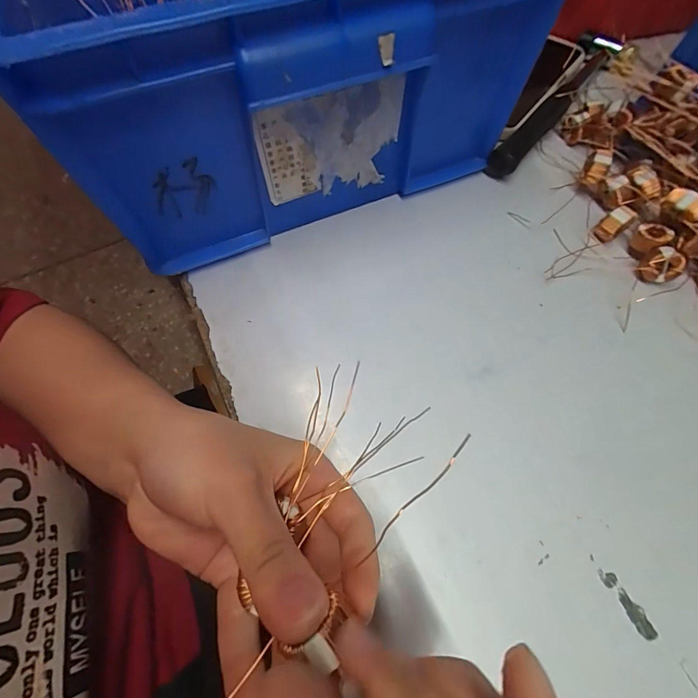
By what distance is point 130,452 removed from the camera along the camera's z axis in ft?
0.514

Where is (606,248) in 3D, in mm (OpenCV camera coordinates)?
(199, -78, 280)

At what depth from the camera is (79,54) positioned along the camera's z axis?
143mm

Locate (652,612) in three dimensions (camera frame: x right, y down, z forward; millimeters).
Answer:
(153, 133, 183)

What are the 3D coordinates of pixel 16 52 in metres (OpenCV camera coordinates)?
(-0.126, -0.112, 0.138)

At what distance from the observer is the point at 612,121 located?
11.76 inches

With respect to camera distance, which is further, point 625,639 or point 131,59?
point 625,639

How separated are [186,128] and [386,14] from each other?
0.113 metres

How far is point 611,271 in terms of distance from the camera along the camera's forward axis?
0.268 m

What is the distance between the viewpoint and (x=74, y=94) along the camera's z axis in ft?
0.503

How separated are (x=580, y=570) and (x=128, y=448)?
0.763ft

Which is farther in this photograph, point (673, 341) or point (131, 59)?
point (673, 341)

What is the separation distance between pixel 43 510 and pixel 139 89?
200 mm

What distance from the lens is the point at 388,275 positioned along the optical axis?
0.274 m

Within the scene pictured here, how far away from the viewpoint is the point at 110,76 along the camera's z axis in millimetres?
152

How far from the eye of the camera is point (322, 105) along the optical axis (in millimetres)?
208

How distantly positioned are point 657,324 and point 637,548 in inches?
5.84

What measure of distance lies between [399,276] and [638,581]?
0.740ft

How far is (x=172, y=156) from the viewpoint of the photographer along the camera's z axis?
19.8cm

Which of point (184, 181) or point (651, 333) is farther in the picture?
point (651, 333)

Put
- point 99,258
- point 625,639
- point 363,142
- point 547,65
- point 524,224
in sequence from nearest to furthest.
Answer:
point 625,639, point 363,142, point 524,224, point 547,65, point 99,258

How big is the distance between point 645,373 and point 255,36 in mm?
292

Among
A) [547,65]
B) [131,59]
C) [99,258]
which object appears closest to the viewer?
[131,59]
